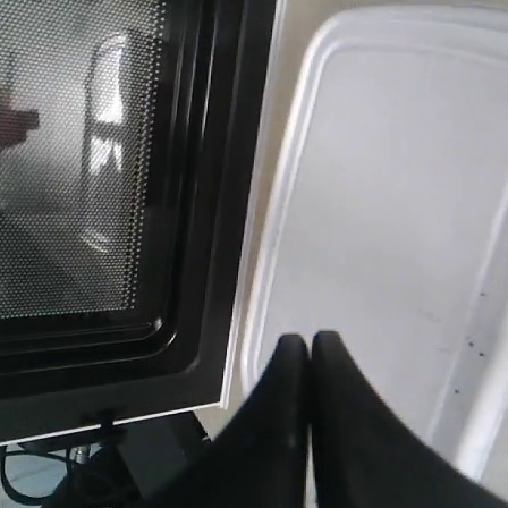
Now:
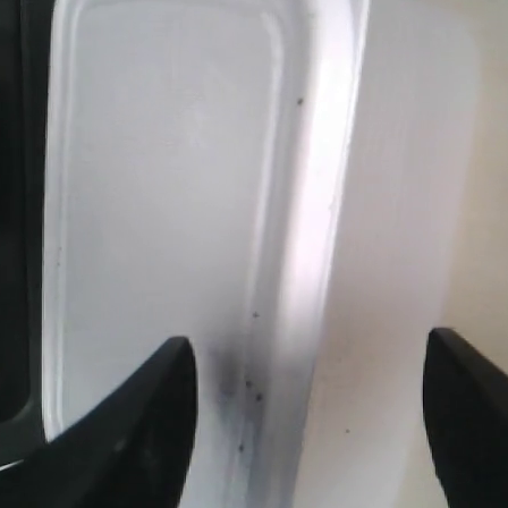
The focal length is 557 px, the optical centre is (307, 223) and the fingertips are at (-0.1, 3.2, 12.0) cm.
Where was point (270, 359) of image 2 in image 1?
[497, 328]
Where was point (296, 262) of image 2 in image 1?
out of view
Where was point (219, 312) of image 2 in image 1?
[449, 291]
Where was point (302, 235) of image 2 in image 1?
out of view
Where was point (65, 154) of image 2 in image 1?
[297, 158]
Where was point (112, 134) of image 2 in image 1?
[353, 148]
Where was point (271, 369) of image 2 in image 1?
[497, 336]
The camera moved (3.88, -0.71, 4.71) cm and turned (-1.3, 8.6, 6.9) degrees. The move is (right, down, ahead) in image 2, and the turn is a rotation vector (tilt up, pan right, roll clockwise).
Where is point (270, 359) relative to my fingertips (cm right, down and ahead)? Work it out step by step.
In image 1: (497, 328)
Lens distortion: small
Corrected for the turn = (497, 328) rotated by (1.3, -8.6, -6.9) degrees = (417, 293)
Shift in x = 417 − 270 = 147 px
Pixels from centre = 417 − 307 = 110 px
Depth = (focal length × move right − pixels from centre × move ahead) / shift = (557 × 3.88 − 110 × 4.71) / 147 = (2161.16 − 518.1) / 147 = 1643.06 / 147 = 11.2 cm
Right of the camera = (x − centre x) × depth / focal length = (270 − 307) × 11.2 / 557 = -0.7 cm
Down from the camera = (y − centre y) × depth / focal length = (359 − 223) × 11.2 / 557 = 2.7 cm
Offset = (right, down, depth) − fingertips = (-0.7, 2.7, 11.2) − (-0.1, 3.2, 12.0) = (-0.6, -0.5, -0.8) cm
Between the fingers? yes
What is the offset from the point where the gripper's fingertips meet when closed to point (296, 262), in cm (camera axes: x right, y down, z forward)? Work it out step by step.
In image 1: out of view, so can't triangulate
Depth by eye ≈ 10.8 cm
Right of the camera = (x − centre x) × depth / focal length = (296 − 307) × 10.8 / 557 = -0.2 cm
Down from the camera = (y − centre y) × depth / focal length = (262 − 223) × 10.8 / 557 = 0.8 cm
Offset = (right, down, depth) − fingertips = (-0.2, 0.8, 10.8) − (-0.1, 3.2, 12.0) = (-0.1, -2.4, -1.2) cm
Between the fingers? no
